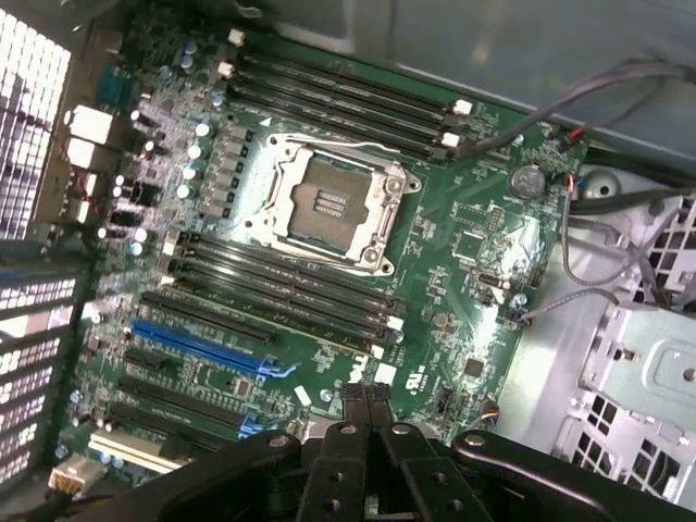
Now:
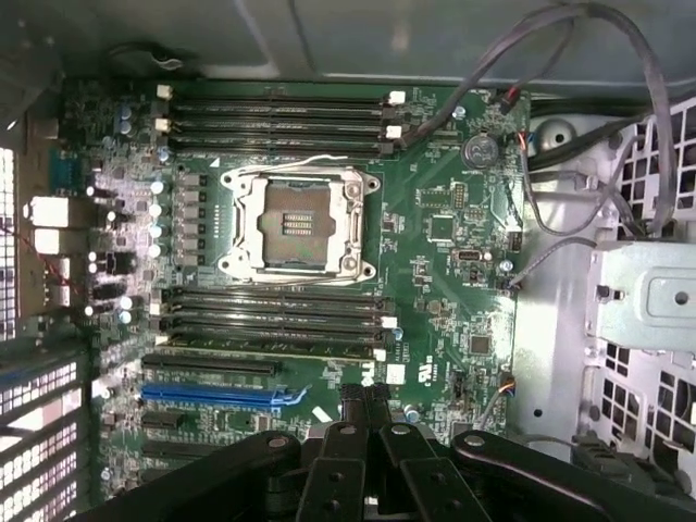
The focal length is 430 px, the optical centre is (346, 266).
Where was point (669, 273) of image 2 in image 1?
[685, 348]
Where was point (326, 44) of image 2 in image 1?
[413, 35]
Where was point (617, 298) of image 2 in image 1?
[628, 358]
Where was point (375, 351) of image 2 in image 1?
[374, 348]
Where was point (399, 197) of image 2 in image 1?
[436, 205]
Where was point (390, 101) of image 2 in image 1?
[455, 109]
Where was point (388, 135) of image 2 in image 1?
[444, 141]
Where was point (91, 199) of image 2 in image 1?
[133, 124]
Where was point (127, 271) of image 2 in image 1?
[150, 204]
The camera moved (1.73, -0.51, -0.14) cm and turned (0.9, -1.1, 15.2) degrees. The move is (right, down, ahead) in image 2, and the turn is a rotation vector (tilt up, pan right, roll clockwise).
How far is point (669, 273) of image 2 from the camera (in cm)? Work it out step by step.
Match in image 1: (685, 348)
Lens distortion: small
Corrected for the turn = (685, 348) rotated by (-0.9, 1.1, -15.2) degrees = (710, 262)
Shift in x = 710 − 669 = 41 px
Pixels from centre = 710 − 346 = 364 px
Depth = (focal length × move right − pixels from centre × move ahead) ÷ shift = (430 × 1.73 − 364 × (-0.14)) ÷ 41 = (743.9 − (-50.96)) ÷ 41 = 794.86 ÷ 41 = 19.4 cm
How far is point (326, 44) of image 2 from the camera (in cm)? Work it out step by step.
Match in image 1: (413, 35)
Lens distortion: small
Corrected for the turn = (413, 35) rotated by (-0.9, 1.1, -15.2) degrees = (359, 33)
Shift in x = 359 − 326 = 33 px
Pixels from centre = 359 − 346 = 13 px
Depth = (focal length × move right − pixels from centre × move ahead) ÷ shift = (430 × 1.73 − 13 × (-0.14)) ÷ 33 = (743.9 − (-1.82)) ÷ 33 = 745.72 ÷ 33 = 22.6 cm
